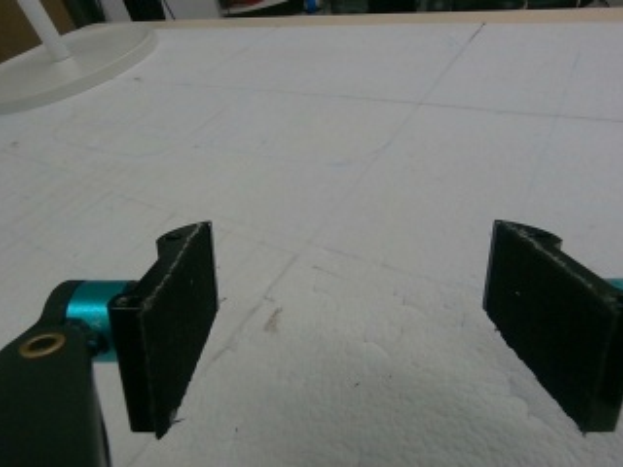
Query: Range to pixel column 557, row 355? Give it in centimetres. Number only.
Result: 7.6
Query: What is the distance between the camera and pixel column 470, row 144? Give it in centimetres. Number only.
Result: 21.2
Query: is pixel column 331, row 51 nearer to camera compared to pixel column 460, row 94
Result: no
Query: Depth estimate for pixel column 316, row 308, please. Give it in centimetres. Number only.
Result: 15.6
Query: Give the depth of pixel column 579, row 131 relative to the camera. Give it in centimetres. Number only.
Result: 20.3
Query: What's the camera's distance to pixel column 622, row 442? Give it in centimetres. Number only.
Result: 10.6
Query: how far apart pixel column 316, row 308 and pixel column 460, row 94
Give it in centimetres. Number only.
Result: 16.9
